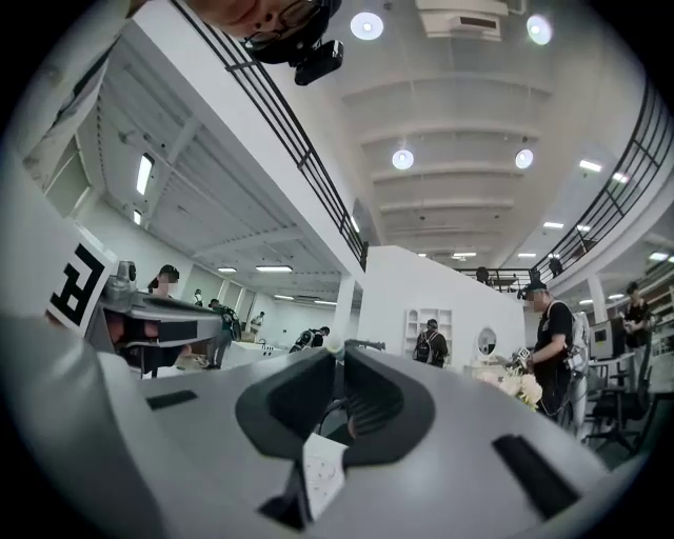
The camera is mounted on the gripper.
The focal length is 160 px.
**Question:** Determine the distance from the surface at 443,156 to the surface at 487,253. I need it in meters. Tell me briefly.
**Answer:** Just about 6.30 meters.

**Question:** Report the point-to-point distance between the surface at 260,248 and the surface at 272,332. I need it in meters. Tell me briefly.
**Answer:** Estimated: 5.60 meters.

**Question:** the camera and the surface at 443,156 more than 8 meters apart? Answer yes or no.
**Answer:** No.

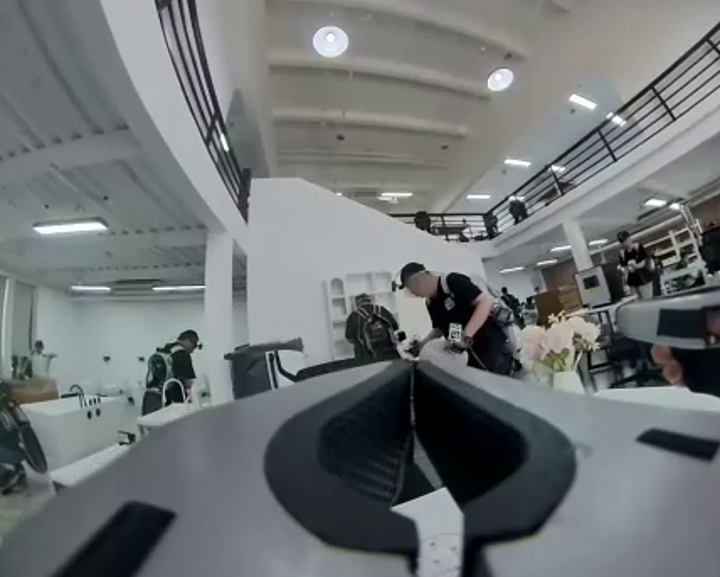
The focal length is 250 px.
**Question:** Determine the distance from the surface at 598,44 to the surface at 293,172. I need it in meters. Tell me briefly.
**Answer:** Just about 9.25 meters.

**Question:** Report the point-to-point distance between the surface at 581,259 and the surface at 372,288. I need it in meters. Tell me briefly.
**Answer:** Estimated: 4.17 meters.

**Question:** the camera and the surface at 581,259 more than 2 meters apart? Answer yes or no.
**Answer:** Yes.

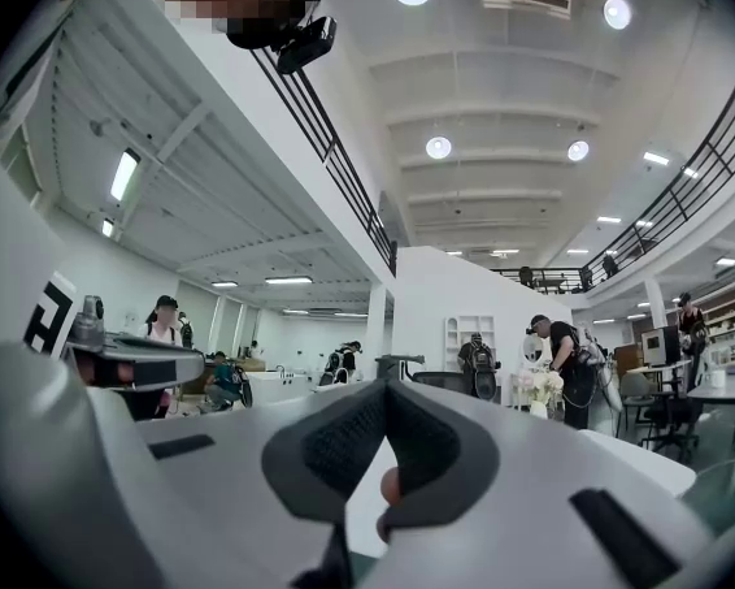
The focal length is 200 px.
**Question:** Determine the distance from the surface at 412,362 to the surface at 327,151. I need it in meters. Tell me briefly.
**Answer:** Just about 3.24 meters.

**Question:** Report the point-to-point distance between the surface at 273,325 and the surface at 543,137. I need it in meters. Tell me briefly.
**Answer:** Estimated: 11.54 meters.

**Question:** the camera and the surface at 435,297 more than 3 meters apart? Answer yes or no.
**Answer:** Yes.

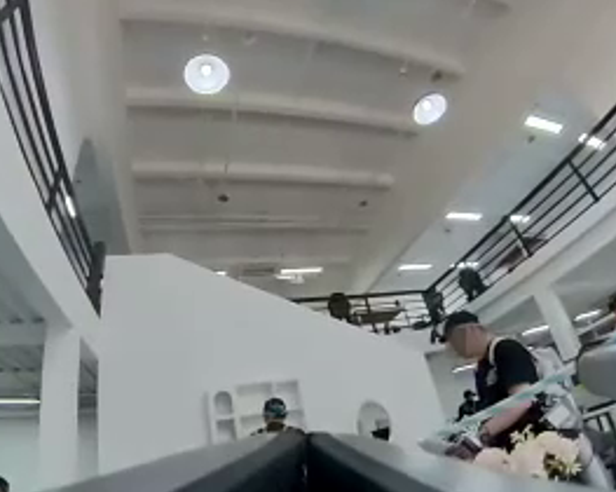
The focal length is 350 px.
**Question:** Determine the distance from the surface at 141,111 to the surface at 293,176. I need it in meters. Tell me briefly.
**Answer:** Just about 3.31 meters.

**Question:** Report the point-to-point distance between the surface at 120,352 and the surface at 129,38. I need it in meters. Tell me briefly.
**Answer:** Estimated: 4.47 meters.

**Question:** the camera and the surface at 293,176 more than 3 meters apart? Answer yes or no.
**Answer:** Yes.

